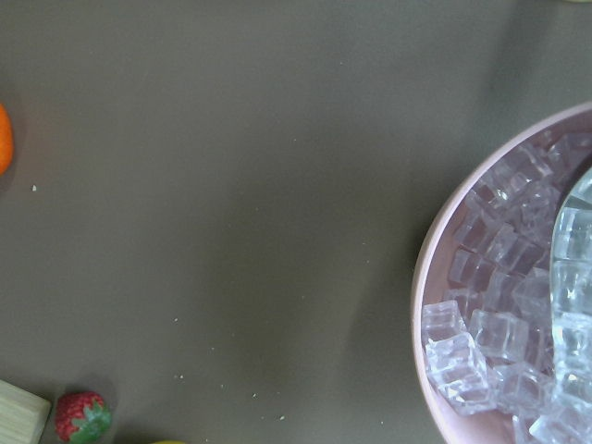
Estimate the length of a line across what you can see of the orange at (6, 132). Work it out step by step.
True size ≈ 3.8 cm
Opposite edges: (6, 112), (6, 168)
Apparent size = 168 − 112 = 56 px
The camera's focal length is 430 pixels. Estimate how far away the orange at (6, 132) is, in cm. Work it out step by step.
Distance = focal length × true size / apparent size = 430 × 3.8 / 56 = 29.2 cm
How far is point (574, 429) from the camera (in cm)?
20.6
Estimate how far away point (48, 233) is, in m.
0.294
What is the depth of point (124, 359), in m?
0.294
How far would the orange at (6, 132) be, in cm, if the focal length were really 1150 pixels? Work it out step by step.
Distance = focal length × true size / apparent size = 1150 × 3.8 / 56 = 78.0 cm
